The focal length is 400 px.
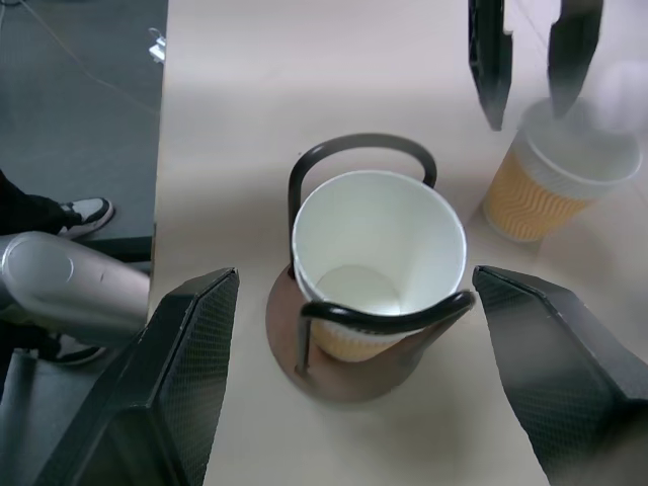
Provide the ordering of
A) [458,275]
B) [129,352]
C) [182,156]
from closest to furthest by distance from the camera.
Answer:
[129,352] < [458,275] < [182,156]

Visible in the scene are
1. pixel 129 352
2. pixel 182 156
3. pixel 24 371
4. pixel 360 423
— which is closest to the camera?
pixel 129 352

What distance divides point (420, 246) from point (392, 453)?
0.12 meters

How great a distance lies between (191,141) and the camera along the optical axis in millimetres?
339

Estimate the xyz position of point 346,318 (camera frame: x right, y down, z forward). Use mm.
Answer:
(10, 27, 143)

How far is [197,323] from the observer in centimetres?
7.2

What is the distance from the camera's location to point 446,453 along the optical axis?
8.87 inches

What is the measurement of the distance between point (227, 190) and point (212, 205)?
0.69 inches

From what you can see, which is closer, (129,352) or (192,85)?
(129,352)

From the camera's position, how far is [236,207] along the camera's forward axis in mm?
306

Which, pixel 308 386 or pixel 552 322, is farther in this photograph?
pixel 308 386

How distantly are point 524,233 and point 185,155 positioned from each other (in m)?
0.28

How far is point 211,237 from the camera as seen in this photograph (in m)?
0.29

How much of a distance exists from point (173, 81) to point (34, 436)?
940 millimetres

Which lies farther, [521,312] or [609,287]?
[609,287]

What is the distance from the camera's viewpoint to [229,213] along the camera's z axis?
30.3 cm

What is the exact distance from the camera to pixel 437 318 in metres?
0.14

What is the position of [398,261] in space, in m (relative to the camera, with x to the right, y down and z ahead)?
(0.045, 0.011, 0.230)

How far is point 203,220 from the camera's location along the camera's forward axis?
0.30 m

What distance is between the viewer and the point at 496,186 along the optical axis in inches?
11.66

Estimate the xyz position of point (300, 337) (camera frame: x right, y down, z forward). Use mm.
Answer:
(-9, 47, 197)

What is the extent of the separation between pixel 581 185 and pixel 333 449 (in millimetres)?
220
